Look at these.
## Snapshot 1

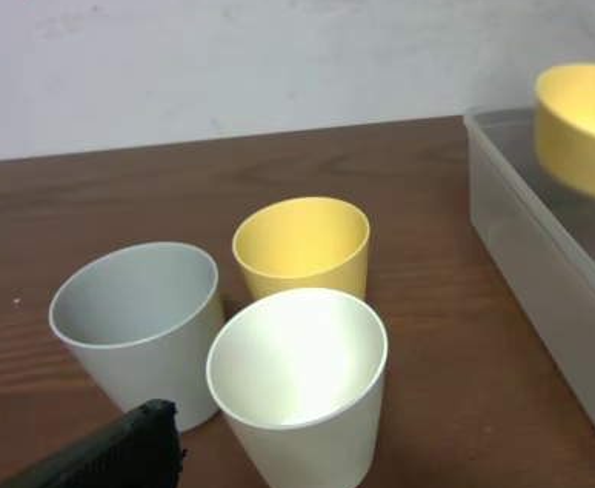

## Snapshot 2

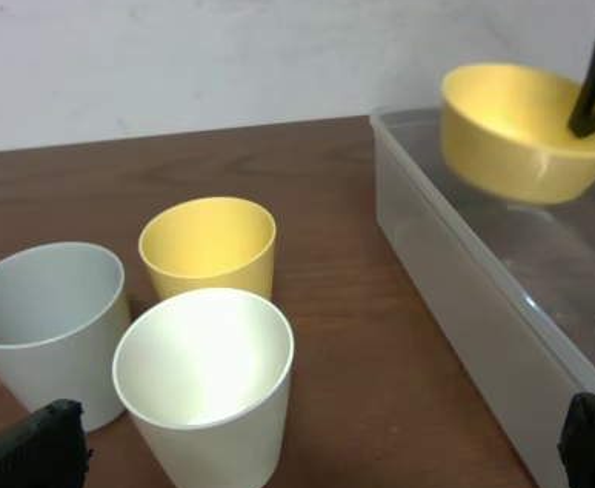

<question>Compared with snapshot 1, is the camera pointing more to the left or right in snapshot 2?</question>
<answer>Right.</answer>
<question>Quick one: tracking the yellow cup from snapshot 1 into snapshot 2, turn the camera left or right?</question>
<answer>Left.</answer>
